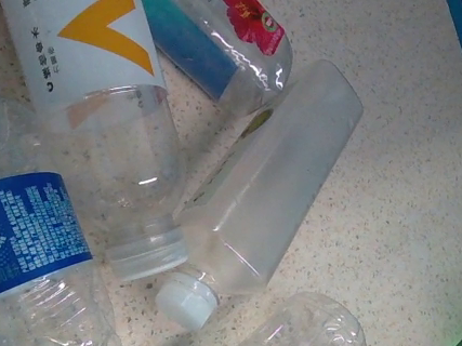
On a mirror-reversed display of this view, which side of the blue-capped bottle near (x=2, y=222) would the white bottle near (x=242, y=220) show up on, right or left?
left
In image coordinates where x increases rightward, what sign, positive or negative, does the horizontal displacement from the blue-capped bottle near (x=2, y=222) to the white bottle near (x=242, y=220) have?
positive
